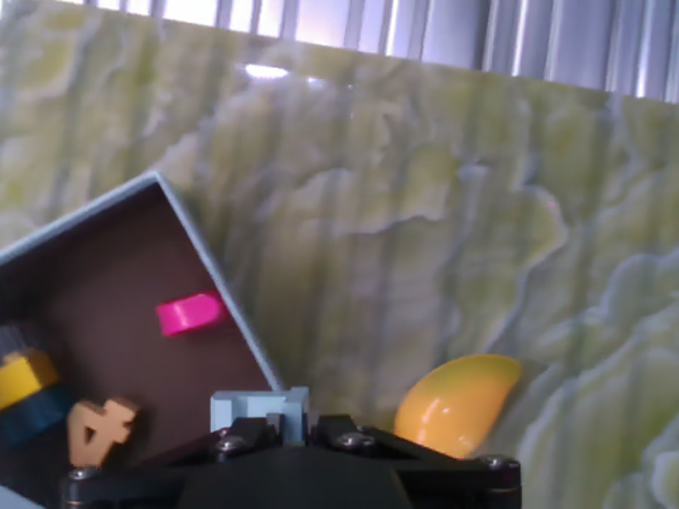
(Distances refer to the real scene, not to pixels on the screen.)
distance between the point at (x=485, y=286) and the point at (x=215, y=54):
21.6 cm
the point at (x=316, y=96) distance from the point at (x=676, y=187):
23.0 cm
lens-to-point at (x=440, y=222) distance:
39.3 cm
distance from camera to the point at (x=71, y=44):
37.4 cm
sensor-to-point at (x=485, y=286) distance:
39.5 cm
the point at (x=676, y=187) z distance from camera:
41.0 cm
